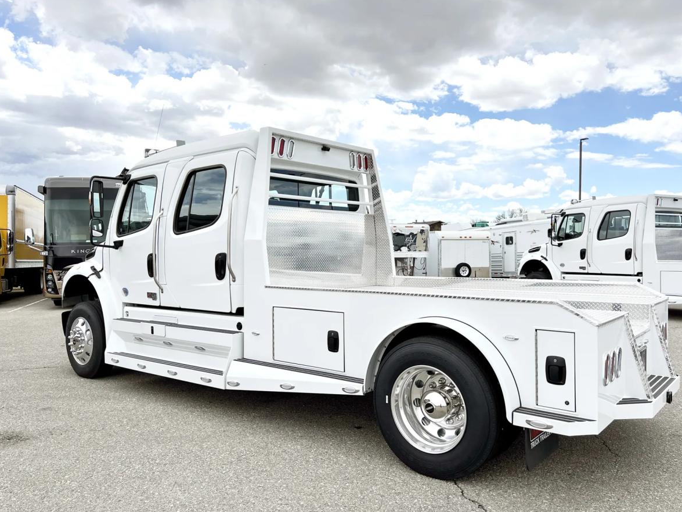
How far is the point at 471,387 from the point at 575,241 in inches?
414

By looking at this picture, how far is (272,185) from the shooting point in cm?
507

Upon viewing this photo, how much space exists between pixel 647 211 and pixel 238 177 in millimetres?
9394

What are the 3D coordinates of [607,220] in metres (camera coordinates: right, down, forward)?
(5.72, -0.75, 11.96)

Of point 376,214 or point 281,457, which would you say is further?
point 376,214

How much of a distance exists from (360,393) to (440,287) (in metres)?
2.03

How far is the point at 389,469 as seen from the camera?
376 cm

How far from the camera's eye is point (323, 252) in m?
5.37

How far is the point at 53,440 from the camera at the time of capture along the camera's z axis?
447 centimetres

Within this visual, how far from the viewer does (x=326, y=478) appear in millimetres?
3659

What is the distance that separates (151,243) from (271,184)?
1.54m

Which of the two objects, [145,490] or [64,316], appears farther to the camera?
[64,316]

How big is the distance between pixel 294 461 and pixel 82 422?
2149mm

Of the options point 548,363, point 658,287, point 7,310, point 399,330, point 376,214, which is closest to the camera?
point 548,363

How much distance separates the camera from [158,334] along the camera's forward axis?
562cm

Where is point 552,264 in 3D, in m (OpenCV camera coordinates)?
(5.03, 0.21, 13.28)

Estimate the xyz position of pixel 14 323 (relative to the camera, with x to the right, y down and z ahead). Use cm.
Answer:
(-706, 145, 1224)

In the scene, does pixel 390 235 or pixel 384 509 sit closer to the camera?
pixel 384 509

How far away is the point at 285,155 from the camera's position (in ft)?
16.6

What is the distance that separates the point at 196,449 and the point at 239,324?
110cm

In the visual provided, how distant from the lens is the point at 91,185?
5.87 meters

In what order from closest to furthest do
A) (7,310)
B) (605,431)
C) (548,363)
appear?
(548,363) → (605,431) → (7,310)

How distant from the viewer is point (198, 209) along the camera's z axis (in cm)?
533
